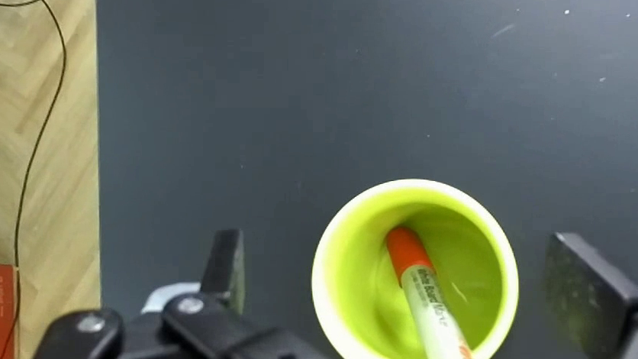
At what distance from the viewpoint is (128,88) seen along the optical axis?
0.436 metres

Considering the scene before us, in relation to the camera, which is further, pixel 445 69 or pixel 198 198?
pixel 198 198

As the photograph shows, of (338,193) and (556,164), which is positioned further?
(338,193)

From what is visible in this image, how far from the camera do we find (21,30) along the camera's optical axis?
158.7 centimetres

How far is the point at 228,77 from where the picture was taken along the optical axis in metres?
0.406

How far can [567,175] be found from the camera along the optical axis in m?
0.315

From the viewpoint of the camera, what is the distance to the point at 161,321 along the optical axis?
111mm

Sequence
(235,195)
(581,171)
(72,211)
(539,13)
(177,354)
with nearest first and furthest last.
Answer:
1. (177,354)
2. (581,171)
3. (539,13)
4. (235,195)
5. (72,211)

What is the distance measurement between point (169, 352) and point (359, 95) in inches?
10.99

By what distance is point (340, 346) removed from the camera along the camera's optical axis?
0.235 meters

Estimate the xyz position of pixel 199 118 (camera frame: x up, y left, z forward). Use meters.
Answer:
(0.044, 0.088, 0.407)

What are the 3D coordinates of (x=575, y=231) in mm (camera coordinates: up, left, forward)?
(-28, -137, 308)

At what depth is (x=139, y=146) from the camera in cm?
42.1

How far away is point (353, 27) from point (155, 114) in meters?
0.162

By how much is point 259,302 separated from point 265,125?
0.120 m

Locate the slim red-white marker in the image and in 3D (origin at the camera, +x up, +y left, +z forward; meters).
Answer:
(428, 300), at (-0.053, -0.047, 0.244)

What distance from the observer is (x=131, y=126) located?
42.8 centimetres

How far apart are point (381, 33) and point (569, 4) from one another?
0.111 m
